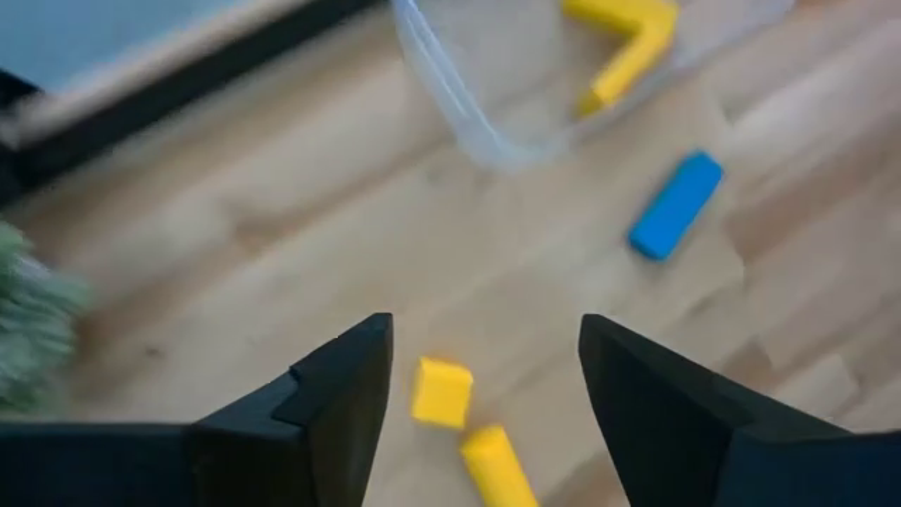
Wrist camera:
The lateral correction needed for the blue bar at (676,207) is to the right.
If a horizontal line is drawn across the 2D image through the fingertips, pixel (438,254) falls above it.
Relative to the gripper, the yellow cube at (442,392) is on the left.
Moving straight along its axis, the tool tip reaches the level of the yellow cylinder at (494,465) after 0.112 m.
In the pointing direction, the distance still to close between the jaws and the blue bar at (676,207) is 0.196 m.
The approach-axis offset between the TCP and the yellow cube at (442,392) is 0.122 m.
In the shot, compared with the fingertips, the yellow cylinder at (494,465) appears lower.
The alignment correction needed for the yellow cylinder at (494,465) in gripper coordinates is 0.014 m right and 0.150 m down.
